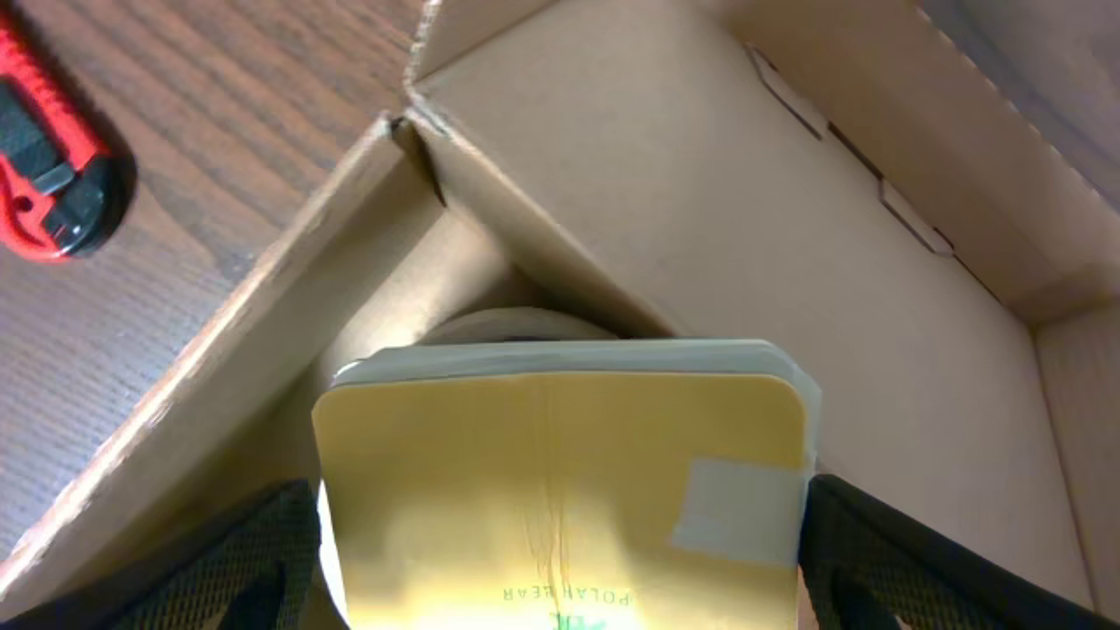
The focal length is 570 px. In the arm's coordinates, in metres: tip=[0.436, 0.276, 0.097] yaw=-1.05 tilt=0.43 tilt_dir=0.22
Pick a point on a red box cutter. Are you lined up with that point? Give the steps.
Red box cutter: pixel (60, 177)
Spot straight below the gripper: (553, 521)
Offset right in the picture ≈ -0.136 m
Offset up in the picture ≈ 0.073 m
Picture right, in the arm's axes = (cos(yaw), sin(yaw)) = (cos(-1.05), sin(-1.05)) = (0.498, -0.867)
Picture up, in the arm's axes = (-sin(yaw), cos(yaw)) = (0.867, 0.498)
Move = offset right × picture right + offset up × picture up = -0.136 × (0.498, -0.867) + 0.073 × (0.867, 0.498) = (-0.004, 0.154) m
Target = tip + move = (0.436, 0.276) + (-0.004, 0.154) = (0.432, 0.430) m
Length of the move = √((-0.004)² + 0.154²) = 0.154 m
Lined up (within 0.02 m)? 0.154 ≥ 0.02, so no
